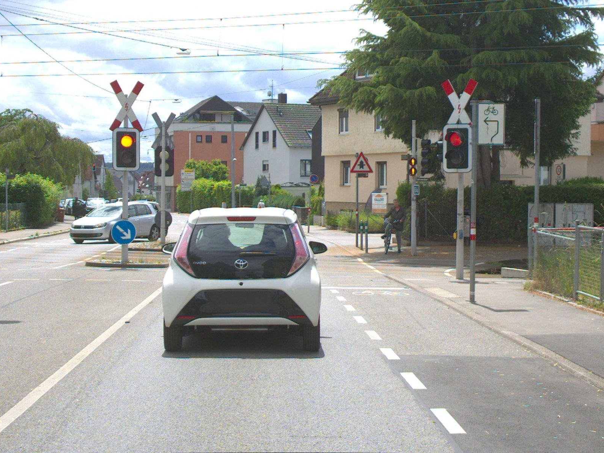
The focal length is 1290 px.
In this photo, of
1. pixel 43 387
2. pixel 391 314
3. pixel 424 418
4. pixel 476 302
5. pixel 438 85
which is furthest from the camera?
pixel 438 85

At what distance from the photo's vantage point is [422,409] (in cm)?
952

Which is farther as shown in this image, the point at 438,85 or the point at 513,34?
the point at 438,85

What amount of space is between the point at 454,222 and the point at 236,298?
29.9m

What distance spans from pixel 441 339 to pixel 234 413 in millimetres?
5855

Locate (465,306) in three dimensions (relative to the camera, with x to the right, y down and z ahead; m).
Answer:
(2.45, 1.19, 19.43)

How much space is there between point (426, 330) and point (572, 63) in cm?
2617

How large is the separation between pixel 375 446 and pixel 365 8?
36.2 m

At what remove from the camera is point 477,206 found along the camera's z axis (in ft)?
137

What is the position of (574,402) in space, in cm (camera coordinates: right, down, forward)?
(213, 137, 1015)

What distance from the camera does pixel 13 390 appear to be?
10.4 meters

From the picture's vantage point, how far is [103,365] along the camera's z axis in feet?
39.4

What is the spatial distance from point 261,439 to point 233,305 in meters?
4.45

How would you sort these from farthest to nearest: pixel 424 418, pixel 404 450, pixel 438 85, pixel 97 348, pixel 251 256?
pixel 438 85 → pixel 97 348 → pixel 251 256 → pixel 424 418 → pixel 404 450

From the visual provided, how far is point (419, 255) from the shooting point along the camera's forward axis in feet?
129

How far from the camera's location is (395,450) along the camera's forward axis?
8.04 m

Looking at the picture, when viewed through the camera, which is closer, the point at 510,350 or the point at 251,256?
the point at 251,256

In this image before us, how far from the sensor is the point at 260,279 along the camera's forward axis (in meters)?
12.7

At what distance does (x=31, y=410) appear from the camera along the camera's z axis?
30.7ft

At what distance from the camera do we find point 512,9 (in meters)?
38.6

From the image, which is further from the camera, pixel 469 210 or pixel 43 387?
pixel 469 210

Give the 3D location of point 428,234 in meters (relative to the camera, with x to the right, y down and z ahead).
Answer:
(3.77, 0.24, 38.61)

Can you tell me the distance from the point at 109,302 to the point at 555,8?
893 inches
